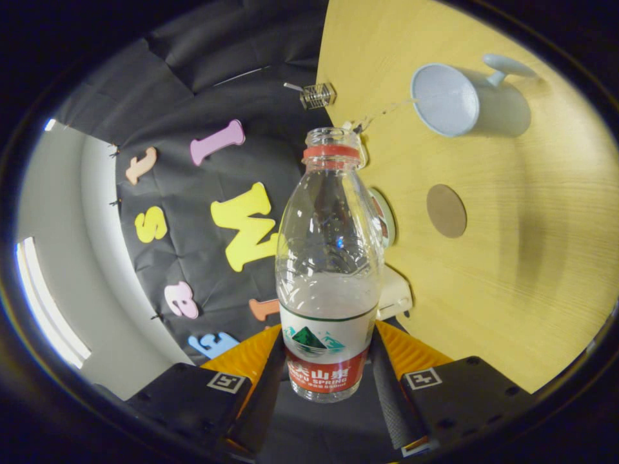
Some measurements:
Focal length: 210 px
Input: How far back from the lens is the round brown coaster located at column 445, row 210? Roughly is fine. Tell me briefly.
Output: That's 32 centimetres.
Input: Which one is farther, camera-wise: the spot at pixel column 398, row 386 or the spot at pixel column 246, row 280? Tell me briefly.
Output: The spot at pixel column 246, row 280 is more distant.
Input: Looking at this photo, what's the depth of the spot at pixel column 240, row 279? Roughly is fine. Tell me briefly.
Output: Roughly 91 centimetres from the viewpoint.
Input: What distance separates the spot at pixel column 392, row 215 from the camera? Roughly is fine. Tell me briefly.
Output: Roughly 54 centimetres.
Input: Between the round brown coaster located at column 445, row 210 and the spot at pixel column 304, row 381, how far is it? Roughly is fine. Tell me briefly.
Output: Best guess: 36 centimetres.
